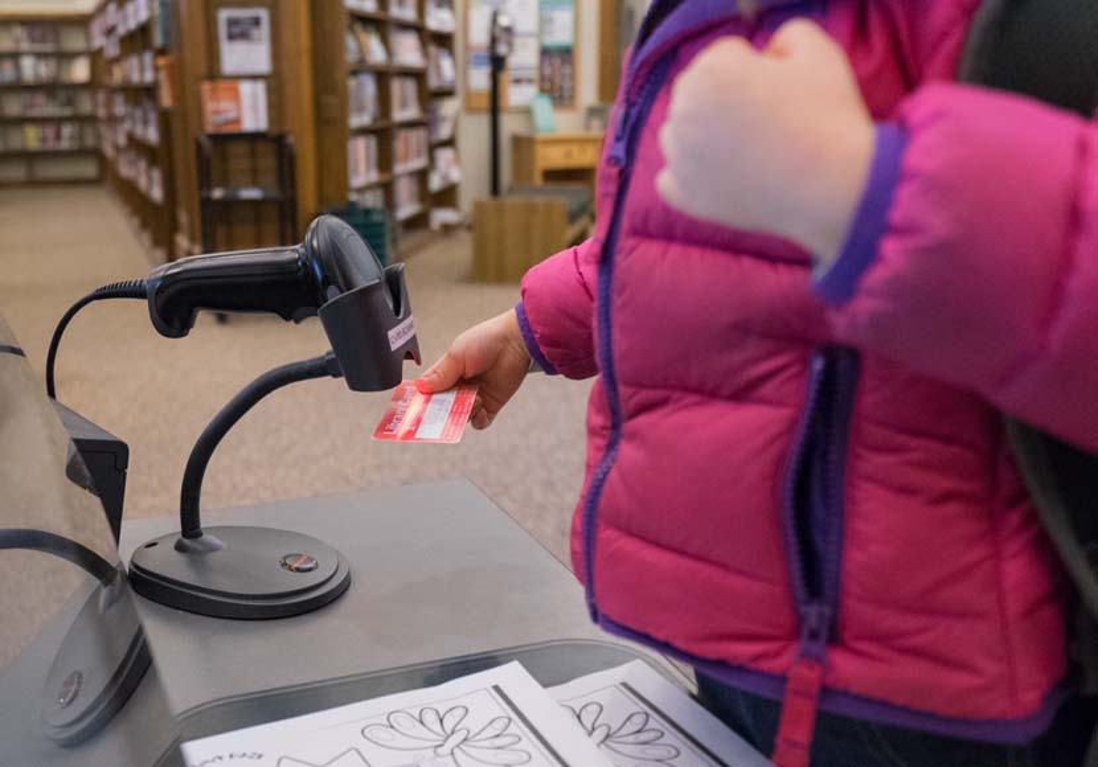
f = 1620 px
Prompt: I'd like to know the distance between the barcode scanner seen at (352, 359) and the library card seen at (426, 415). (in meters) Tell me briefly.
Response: Approximately 0.07 metres.

